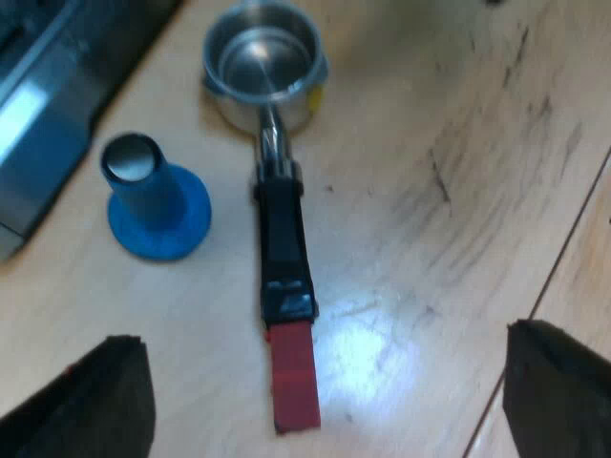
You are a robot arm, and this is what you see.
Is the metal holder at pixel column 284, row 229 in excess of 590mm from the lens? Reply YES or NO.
NO
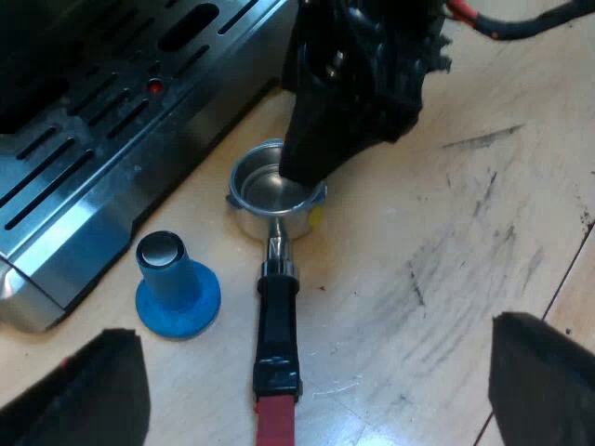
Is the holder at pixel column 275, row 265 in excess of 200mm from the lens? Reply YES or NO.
YES
